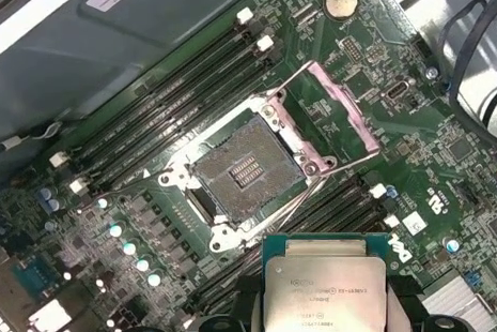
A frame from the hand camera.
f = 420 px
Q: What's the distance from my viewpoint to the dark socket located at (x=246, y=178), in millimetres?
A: ~279 mm
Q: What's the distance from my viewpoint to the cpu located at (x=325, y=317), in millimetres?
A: ~144 mm
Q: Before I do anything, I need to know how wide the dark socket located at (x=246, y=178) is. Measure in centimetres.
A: ~5.8 cm
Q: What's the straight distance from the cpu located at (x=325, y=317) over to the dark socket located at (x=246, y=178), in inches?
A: ~5.7 in
